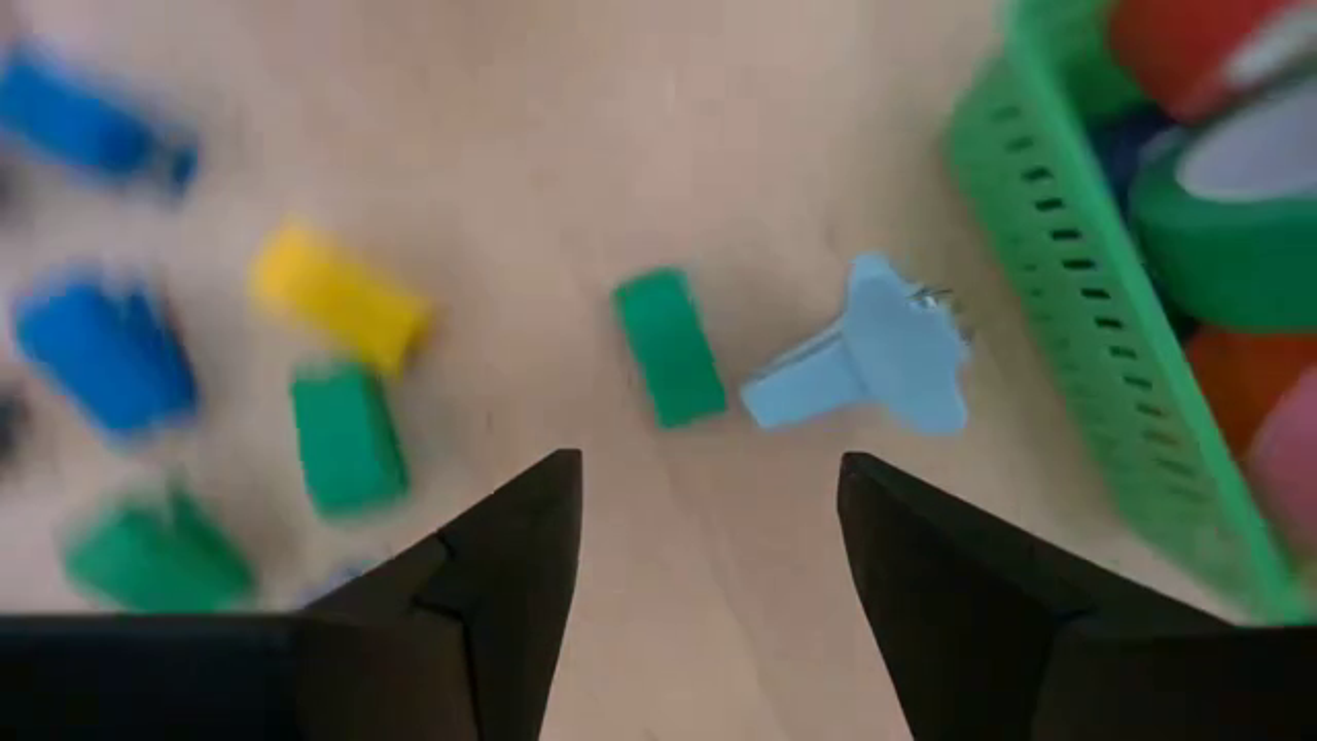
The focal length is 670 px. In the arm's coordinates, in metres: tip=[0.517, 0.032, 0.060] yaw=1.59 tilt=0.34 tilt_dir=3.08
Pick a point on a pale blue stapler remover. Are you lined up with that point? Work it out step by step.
Pale blue stapler remover: pixel (885, 359)
Going straight down, the gripper lands at: (689, 436)
Gap right in the picture ≈ 0.037 m
Gap up in the picture ≈ 0.020 m
Picture right, in the arm's axes = (cos(yaw), sin(yaw)) = (cos(1.59), sin(1.59)) = (-0.019, 1.000)
Picture up, in the arm's axes = (-sin(yaw), cos(yaw)) = (-1.000, -0.019)
Move = gap right × picture right + gap up × picture up = 0.037 × (-0.019, 1.000) + 0.020 × (-1.000, -0.019) = (-0.021, 0.037) m
Target = tip + move = (0.517, 0.032) + (-0.021, 0.037) = (0.496, 0.069) m
Length of the move = √((-0.021)² + 0.037²) = 0.043 m
Lined up (within 0.02 m)? 0.043 ≥ 0.02, so no
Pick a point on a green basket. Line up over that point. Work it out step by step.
Green basket: pixel (1178, 480)
Going straight down, the gripper lands at: (689, 436)
Gap right in the picture ≈ 0.102 m
Gap up in the picture ≈ -0.006 m
Picture right, in the arm's axes = (cos(yaw), sin(yaw)) = (cos(1.59), sin(1.59)) = (-0.019, 1.000)
Picture up, in the arm's axes = (-sin(yaw), cos(yaw)) = (-1.000, -0.019)
Move = gap right × picture right + gap up × picture up = 0.102 × (-0.019, 1.000) + (-0.006) × (-1.000, -0.019) = (0.004, 0.102) m
Target = tip + move = (0.517, 0.032) + (0.004, 0.102) = (0.521, 0.134) m
Length of the move = √(0.004² + 0.102²) = 0.102 m
Already lined up (within 0.02 m)? 0.102 ≥ 0.02, so no
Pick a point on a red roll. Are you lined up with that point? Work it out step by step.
Red roll: pixel (1200, 50)
Going straight down, the gripper lands at: (689, 436)
Gap right in the picture ≈ 0.092 m
Gap up in the picture ≈ 0.078 m
Picture right, in the arm's axes = (cos(yaw), sin(yaw)) = (cos(1.59), sin(1.59)) = (-0.019, 1.000)
Picture up, in the arm's axes = (-sin(yaw), cos(yaw)) = (-1.000, -0.019)
Move = gap right × picture right + gap up × picture up = 0.092 × (-0.019, 1.000) + 0.078 × (-1.000, -0.019) = (-0.080, 0.091) m
Target = tip + move = (0.517, 0.032) + (-0.080, 0.091) = (0.437, 0.123) m
Length of the move = √((-0.080)² + 0.091²) = 0.121 m
Lined up (within 0.02 m)? 0.121 ≥ 0.02, so no
